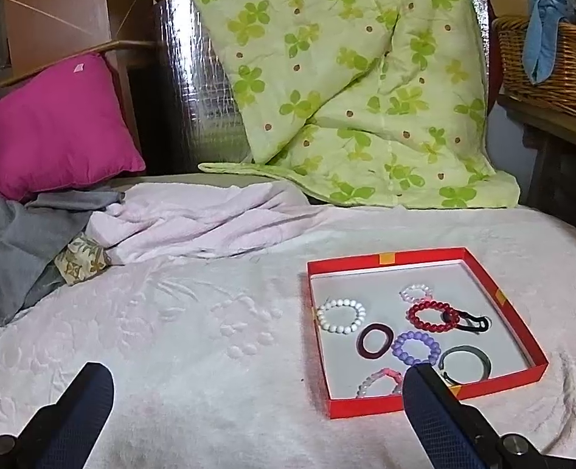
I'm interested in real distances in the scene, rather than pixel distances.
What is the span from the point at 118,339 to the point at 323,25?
0.90m

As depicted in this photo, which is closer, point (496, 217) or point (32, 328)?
point (32, 328)

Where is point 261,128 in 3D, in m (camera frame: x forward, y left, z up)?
(1.004, 0.069, 0.294)

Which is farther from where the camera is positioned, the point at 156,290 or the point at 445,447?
the point at 156,290

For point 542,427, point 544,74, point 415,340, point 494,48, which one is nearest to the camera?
point 542,427

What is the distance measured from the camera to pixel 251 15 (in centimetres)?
93.3

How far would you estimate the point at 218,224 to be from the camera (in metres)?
0.70

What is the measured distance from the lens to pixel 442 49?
0.93 meters

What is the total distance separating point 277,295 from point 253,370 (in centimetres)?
14.8

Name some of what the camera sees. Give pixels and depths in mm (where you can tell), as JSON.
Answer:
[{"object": "green clover quilt", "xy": [347, 16], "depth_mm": 890}, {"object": "grey-green bangle", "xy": [466, 363]}, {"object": "dark maroon ring", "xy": [376, 340]}, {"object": "clear bead ring", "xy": [414, 293]}, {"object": "shallow red tray", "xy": [527, 326]}, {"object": "magenta cushion", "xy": [61, 125], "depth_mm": 727}]

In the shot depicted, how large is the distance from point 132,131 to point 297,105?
46.4 cm

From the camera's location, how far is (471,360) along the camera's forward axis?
38.3 centimetres

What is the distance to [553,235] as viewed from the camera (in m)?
0.66

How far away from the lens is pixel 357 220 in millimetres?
765

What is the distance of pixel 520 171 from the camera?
1127 mm

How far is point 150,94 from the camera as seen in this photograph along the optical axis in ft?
3.48

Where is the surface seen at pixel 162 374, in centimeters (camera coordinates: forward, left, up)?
(40.1, 14.7, -16.5)

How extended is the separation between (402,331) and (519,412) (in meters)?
0.18
